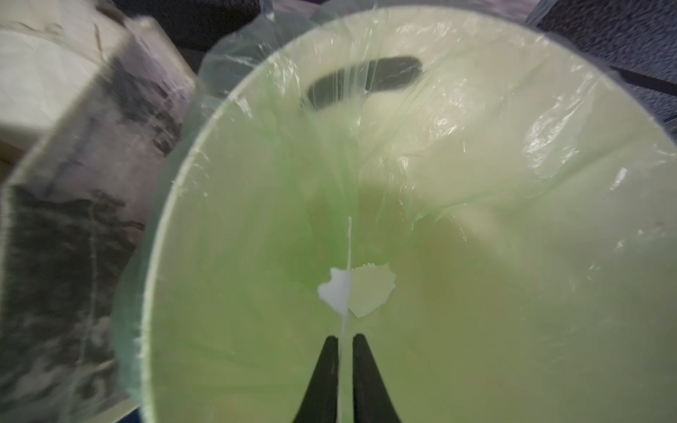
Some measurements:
**Question:** Depth estimate for the pale green lined bin at (172,219), please. I need it in m. Roughly is fine.
**Answer:** 0.08

**Question:** Work out how far the surface at (613,238) is from the camera's viewpoint. I need it in m. Roughly is fine.
**Answer:** 0.15

**Question:** What's the z-distance of the surface at (183,231) from the camera, in m? Roughly is fine.
**Answer:** 0.09

**Question:** What's the camera's distance to the surface at (119,221), in m? Roughly is fine.
**Answer:** 0.10

**Question:** Work out how far the surface at (379,353) is from the camera's viewpoint. I need it in m. Roughly is fine.
**Answer:** 0.23

**Question:** depth of the surface at (96,289)
I need it in m. Roughly is fine.
**Answer:** 0.09

**Question:** what depth is the surface at (594,172) at
I need it in m. Roughly is fine.
**Answer:** 0.15

